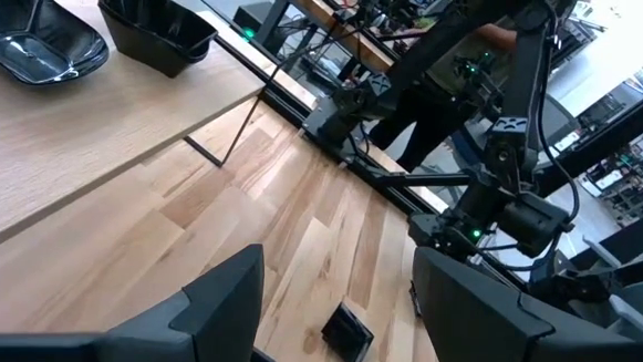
The alignment correction needed for the glossy black plate at (24, 32) in the gripper's frame is 218 mm to the left and 83 mm up.
The range from the camera to the glossy black plate at (24, 32) is 255 mm.
